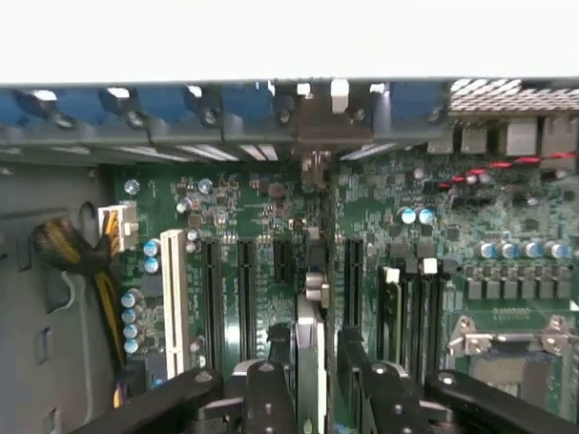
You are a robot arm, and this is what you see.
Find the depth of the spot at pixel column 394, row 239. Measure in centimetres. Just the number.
21.5
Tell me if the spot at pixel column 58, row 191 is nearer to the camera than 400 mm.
Yep
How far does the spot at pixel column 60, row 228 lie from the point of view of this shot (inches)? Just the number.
5.9
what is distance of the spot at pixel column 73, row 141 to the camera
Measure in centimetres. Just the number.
10.5
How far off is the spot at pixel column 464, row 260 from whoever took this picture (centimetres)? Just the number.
21.7
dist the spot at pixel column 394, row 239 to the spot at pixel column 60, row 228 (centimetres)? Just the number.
16.6
